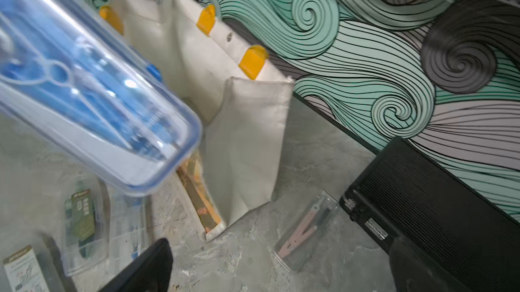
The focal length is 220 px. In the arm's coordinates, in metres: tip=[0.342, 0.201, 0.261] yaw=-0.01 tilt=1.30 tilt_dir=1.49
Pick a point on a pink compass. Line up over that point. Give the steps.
Pink compass: at (304, 230)
Where the gripper would land: below the image
Gap right in the image ≈ 0.107 m
Gap up in the image ≈ 0.128 m
Image right, in the arm's axes = (cos(yaw), sin(yaw)) = (cos(-0.01), sin(-0.01)) = (1.000, -0.010)
Image up, in the arm's axes = (-sin(yaw), cos(yaw)) = (0.010, 1.000)
Move = gap right × image right + gap up × image up = 0.107 × (1.000, -0.010) + 0.128 × (0.010, 1.000) = (0.108, 0.127) m
New position = tip + move = (0.342, 0.201) + (0.108, 0.127) = (0.450, 0.328) m
Length of the move = √(0.108² + 0.127²) = 0.167 m
Lined up to begin with (within 0.02 m)? 0.167 ≥ 0.02, so no
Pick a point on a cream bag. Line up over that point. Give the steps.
Cream bag: at (245, 123)
Where the gripper would land: below the image
Gap right in the image ≈ -0.021 m
Gap up in the image ≈ 0.162 m
Image right, in the arm's axes = (cos(yaw), sin(yaw)) = (cos(-0.01), sin(-0.01)) = (1.000, -0.010)
Image up, in the arm's axes = (-sin(yaw), cos(yaw)) = (0.010, 1.000)
Move = gap right × image right + gap up × image up = -0.021 × (1.000, -0.010) + 0.162 × (0.010, 1.000) = (-0.019, 0.162) m
New position = tip + move = (0.342, 0.201) + (-0.019, 0.162) = (0.323, 0.363) m
Length of the move = √((-0.019)² + 0.162²) = 0.163 m
Lined up to begin with (within 0.02 m)? 0.163 ≥ 0.02, so no
